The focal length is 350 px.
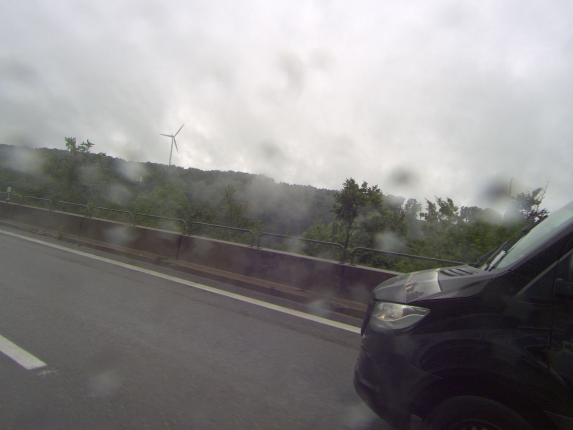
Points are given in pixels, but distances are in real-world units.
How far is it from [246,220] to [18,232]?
498 inches

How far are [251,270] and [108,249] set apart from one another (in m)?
4.91

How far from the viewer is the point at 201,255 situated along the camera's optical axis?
965 cm

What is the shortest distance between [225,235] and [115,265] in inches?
548

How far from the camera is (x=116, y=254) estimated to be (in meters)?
10.4

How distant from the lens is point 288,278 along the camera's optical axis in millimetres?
8156

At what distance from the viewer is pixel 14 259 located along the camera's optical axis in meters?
7.80

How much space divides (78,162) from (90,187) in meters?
2.93

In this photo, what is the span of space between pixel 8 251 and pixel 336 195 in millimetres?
10513

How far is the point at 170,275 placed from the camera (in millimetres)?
8323

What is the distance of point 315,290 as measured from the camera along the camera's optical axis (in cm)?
761

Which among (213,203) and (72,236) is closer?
(72,236)

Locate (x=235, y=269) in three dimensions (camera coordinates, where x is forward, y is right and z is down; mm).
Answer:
(9001, -1296, 1337)

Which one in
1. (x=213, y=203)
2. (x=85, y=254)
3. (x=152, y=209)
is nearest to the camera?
(x=85, y=254)

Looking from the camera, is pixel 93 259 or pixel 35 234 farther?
pixel 35 234

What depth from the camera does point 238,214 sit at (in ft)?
74.2

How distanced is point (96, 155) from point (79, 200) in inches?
180

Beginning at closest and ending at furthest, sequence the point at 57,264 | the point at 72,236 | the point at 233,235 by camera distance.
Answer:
the point at 57,264, the point at 72,236, the point at 233,235

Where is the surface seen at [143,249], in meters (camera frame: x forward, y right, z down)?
(10.86, -4.42, 1.04)

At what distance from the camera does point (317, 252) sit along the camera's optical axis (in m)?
20.3

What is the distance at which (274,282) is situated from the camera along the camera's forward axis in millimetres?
8361

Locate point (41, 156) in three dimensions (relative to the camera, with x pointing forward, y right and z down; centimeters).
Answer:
(3327, -2305, -527)
